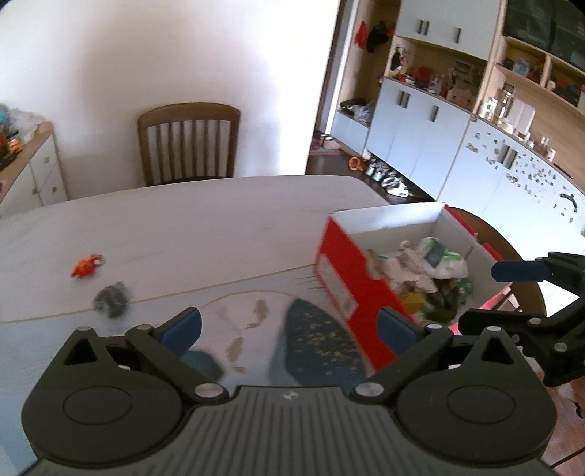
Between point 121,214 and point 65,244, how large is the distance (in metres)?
0.13

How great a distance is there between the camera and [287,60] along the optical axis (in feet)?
3.46

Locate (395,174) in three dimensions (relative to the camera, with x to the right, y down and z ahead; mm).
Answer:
(996, -657, 2399)

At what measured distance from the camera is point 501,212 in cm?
149.4

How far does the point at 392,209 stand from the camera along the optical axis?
1.381 feet

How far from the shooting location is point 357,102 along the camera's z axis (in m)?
2.77

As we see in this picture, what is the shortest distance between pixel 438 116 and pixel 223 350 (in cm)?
224.2

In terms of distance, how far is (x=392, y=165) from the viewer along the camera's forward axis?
2.37 metres

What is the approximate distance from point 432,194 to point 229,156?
168.4 cm

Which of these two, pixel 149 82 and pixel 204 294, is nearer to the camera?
pixel 204 294

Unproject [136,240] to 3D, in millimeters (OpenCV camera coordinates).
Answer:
(-259, -5, 415)

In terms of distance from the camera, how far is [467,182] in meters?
1.71

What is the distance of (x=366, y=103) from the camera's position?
9.012 feet

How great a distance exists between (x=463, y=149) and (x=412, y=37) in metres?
1.11

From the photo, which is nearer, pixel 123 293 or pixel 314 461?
pixel 314 461

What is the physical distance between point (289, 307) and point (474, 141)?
196.8cm

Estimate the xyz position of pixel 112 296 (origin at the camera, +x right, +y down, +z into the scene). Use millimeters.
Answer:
(-230, 68, 297)

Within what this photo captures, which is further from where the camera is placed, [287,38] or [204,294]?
[287,38]

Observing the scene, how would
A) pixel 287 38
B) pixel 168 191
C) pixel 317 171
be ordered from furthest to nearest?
1. pixel 317 171
2. pixel 287 38
3. pixel 168 191

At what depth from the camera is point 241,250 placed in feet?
1.44

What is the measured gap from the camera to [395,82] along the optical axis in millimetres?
2045

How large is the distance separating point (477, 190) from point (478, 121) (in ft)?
1.70

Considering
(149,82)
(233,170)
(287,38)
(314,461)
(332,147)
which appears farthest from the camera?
(332,147)
